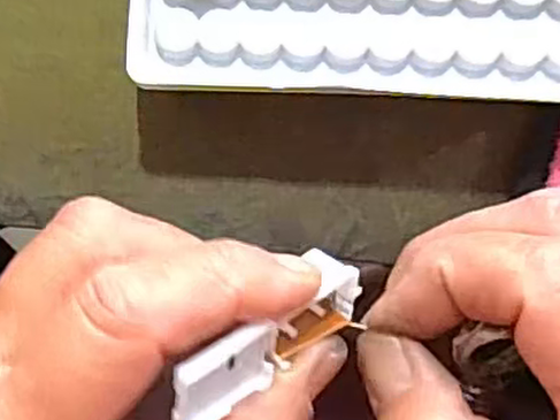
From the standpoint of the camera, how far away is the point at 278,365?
0.632ft

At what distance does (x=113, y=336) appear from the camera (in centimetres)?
15.4

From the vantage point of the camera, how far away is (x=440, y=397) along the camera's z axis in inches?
7.57

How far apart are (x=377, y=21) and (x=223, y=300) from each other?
10.0 cm

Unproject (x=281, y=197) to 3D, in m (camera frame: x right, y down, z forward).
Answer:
(-0.001, -0.004, 0.259)

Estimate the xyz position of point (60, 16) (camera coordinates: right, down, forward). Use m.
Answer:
(-0.070, -0.062, 0.250)

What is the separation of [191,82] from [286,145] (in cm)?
4.3

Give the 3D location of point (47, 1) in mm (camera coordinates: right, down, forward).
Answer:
(-74, -67, 250)

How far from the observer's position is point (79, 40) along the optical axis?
9.86 inches

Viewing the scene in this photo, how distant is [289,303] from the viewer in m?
0.177

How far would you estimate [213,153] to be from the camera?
257 mm

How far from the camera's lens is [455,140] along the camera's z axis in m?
0.257

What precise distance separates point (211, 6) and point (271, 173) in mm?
58

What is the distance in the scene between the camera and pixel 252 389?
18.9 cm

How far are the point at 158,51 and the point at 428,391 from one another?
11.1 centimetres

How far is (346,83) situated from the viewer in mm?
232
